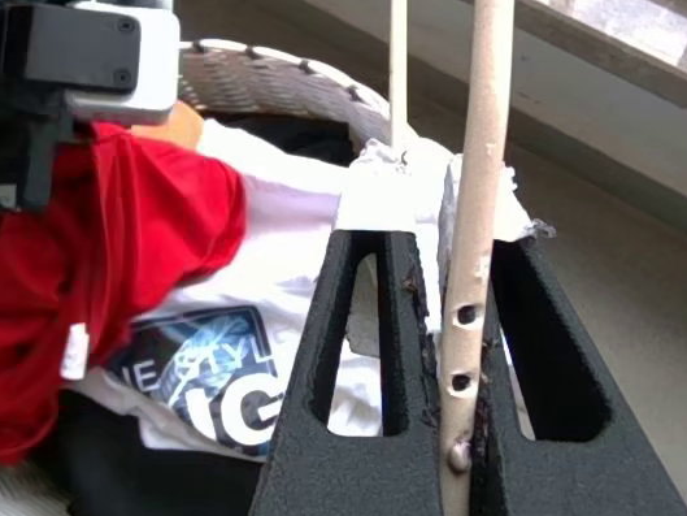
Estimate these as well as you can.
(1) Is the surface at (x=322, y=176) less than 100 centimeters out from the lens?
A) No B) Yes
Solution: B) Yes
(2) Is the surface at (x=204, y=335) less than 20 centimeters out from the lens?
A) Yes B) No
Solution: B) No
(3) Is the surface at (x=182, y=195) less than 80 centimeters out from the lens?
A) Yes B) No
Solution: A) Yes
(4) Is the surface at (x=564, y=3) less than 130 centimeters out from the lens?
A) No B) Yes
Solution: B) Yes
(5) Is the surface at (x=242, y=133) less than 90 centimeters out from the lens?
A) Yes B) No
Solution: A) Yes
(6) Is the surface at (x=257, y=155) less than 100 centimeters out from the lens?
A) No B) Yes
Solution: B) Yes
